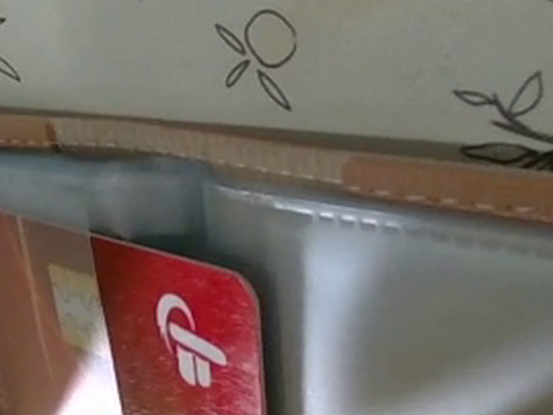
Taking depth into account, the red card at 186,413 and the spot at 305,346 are 0.019 m apart.
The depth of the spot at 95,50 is 0.096 m.
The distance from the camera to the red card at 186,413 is 0.090 m.
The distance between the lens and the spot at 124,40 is 0.092 m.
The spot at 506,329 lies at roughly 0.069 m from the camera.
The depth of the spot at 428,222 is 0.070 m.
